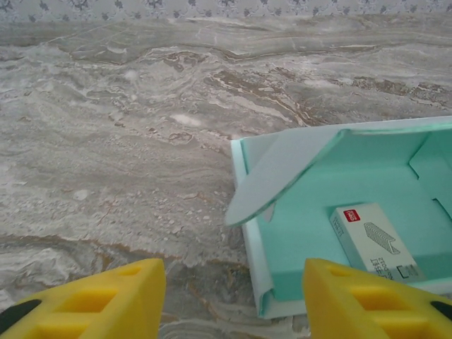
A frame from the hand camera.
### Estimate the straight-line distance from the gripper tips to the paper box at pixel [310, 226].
11.2 centimetres

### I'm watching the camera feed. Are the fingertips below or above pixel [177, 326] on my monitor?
above

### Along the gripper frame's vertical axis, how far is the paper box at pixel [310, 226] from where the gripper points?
down by 4.6 centimetres

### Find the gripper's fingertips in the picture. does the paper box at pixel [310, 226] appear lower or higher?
higher

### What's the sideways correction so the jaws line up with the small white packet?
right by 8.6 centimetres

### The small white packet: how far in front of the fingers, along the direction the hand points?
6.5 centimetres

